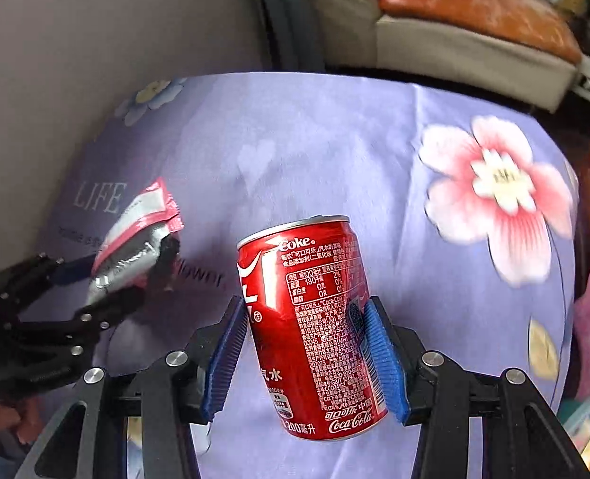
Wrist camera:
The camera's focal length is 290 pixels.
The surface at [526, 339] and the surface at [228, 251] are 0.24 m apart.
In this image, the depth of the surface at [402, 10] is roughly 0.56 m.
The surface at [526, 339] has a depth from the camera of 0.15 m.
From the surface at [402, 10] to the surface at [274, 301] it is 0.83 m.
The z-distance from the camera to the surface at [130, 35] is 0.38 m.
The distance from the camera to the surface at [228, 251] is 0.23 m.
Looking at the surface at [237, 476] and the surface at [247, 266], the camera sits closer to the surface at [247, 266].
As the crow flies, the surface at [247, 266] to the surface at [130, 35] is 0.55 m.
